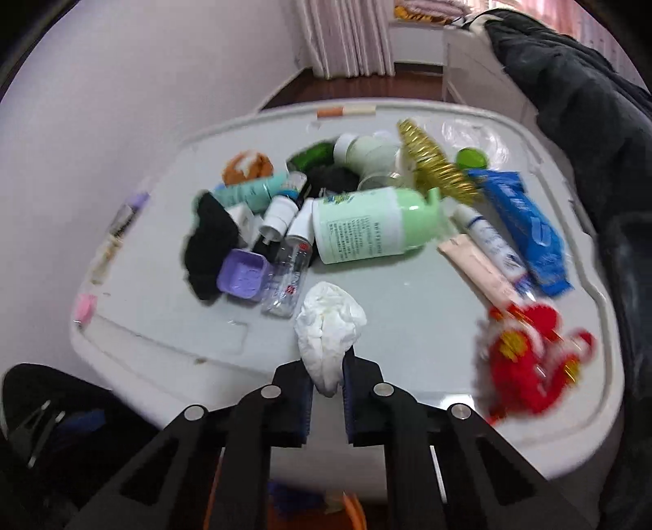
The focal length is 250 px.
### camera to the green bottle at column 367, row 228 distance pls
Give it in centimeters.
15.2 centimeters

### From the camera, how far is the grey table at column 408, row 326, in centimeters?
15.5 centimeters

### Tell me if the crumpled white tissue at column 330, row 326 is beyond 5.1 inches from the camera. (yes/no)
no

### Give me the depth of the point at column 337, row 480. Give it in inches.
4.5 inches

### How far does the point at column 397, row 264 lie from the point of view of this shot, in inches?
7.0 inches

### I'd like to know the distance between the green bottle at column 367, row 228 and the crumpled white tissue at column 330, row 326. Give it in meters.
0.079 meters

